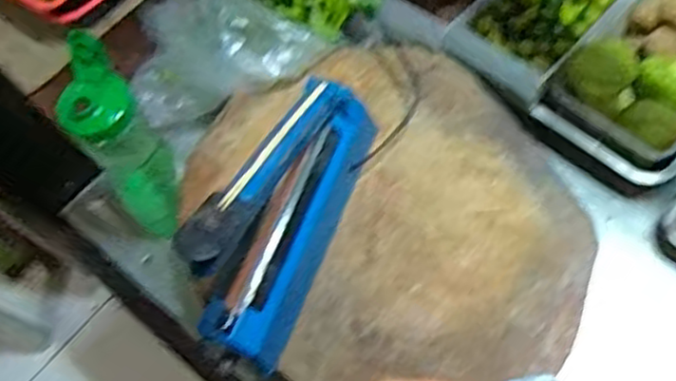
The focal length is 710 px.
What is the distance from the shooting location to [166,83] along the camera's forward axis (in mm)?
919

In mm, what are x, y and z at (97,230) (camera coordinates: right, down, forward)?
(-301, 50, 903)

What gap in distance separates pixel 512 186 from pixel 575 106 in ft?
0.410

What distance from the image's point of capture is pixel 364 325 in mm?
710

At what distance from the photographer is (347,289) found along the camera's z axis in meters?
0.725

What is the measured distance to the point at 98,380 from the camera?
5.364 ft

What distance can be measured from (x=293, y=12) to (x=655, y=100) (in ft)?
1.354

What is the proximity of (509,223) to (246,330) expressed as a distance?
28.9 cm

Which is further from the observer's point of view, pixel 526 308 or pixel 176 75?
pixel 176 75

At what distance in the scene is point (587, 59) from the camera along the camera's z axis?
774 millimetres

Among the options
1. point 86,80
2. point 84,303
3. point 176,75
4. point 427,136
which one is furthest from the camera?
point 84,303

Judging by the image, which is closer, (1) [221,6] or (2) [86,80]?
(2) [86,80]

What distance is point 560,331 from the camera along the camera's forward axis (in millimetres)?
689

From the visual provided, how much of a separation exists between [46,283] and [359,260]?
42.18 inches

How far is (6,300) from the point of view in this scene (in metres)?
1.590

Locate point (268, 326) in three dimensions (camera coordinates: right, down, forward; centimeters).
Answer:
(-6.5, 12.6, 66.2)

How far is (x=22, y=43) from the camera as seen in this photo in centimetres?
92.2

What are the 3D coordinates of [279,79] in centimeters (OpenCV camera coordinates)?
(-6.5, -12.5, 81.2)

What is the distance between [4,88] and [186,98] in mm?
392

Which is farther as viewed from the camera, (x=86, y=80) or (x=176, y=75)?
(x=176, y=75)

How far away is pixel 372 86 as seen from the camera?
0.824 m

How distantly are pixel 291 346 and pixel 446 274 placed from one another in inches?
6.82

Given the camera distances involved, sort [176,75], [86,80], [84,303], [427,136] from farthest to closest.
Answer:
[84,303], [176,75], [427,136], [86,80]
